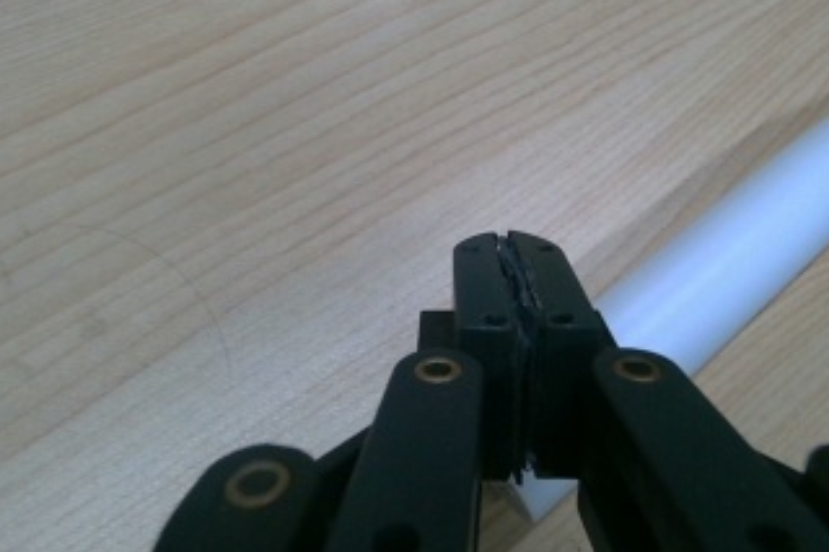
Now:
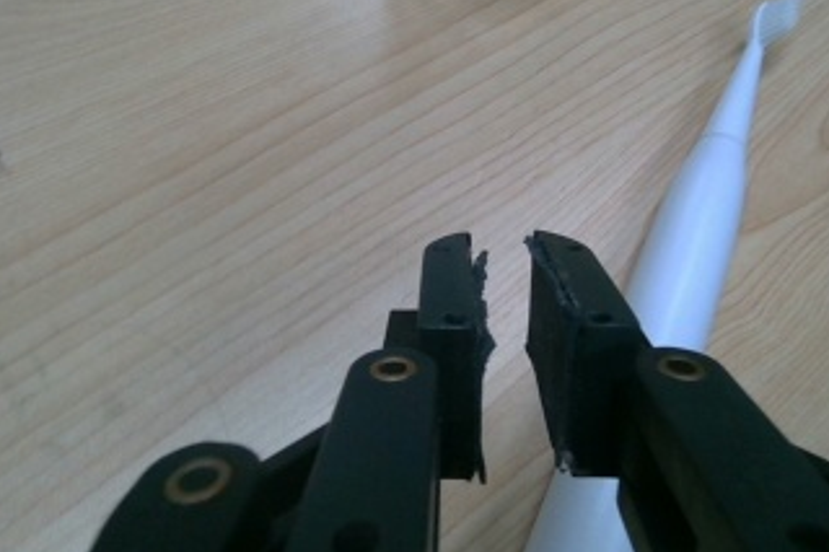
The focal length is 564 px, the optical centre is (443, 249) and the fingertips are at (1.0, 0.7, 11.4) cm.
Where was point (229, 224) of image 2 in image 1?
[236, 120]
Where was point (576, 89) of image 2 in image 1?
out of view
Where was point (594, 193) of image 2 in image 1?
[663, 109]
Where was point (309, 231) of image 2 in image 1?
[330, 134]
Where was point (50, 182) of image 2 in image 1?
[23, 62]
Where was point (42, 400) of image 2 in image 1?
[7, 312]
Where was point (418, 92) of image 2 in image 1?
out of view
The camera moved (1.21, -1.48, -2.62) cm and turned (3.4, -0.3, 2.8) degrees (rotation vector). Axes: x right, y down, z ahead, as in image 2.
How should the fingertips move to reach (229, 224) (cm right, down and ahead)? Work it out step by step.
In image 1: (236, 120)
Lens distortion: small
Without the rotation = (236, 120) rotated by (-3.4, 0.3, -2.8) degrees = (236, 165)
Shift in y = 165 - 224 = -59 px
Pixels from centre = 165 - 249 = -84 px
Depth = (focal length * move down - pixels from centre * move ahead) / shift = (564 * (-1.48) - (-84) * (-2.62)) / (-59) = (-834.72 - 220.08) / (-59) = -1054.8 / (-59) = 17.9 cm
Right of the camera = (x - centre x) * depth / focal length = (229 - 443) * 17.9 / 564 = -6.8 cm
Down from the camera = (y - centre y) * depth / focal length = (224 - 249) * 17.9 / 564 = -0.8 cm
From the fingertips = (right, down, depth) - fingertips = (-6.8, -0.8, 17.9) - (1.0, 0.7, 11.4) = (-7.8, -1.5, 6.5) cm
Would closing now pinch that exact spot? no
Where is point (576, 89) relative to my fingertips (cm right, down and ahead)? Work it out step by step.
In image 1: out of view, so can't triangulate
Estimated depth: about 21.4 cm
Right of the camera = (x - centre x) * depth / focal length = (576 - 443) * 21.4 / 564 = 5.0 cm
Down from the camera = (y - centre y) * depth / focal length = (89 - 249) * 21.4 / 564 = -6.1 cm
From the fingertips = (right, down, depth) - fingertips = (5.0, -6.1, 21.4) - (1.0, 0.7, 11.4) = (4.0, -6.8, 10.0) cm
Would closing now pinch that exact spot? no
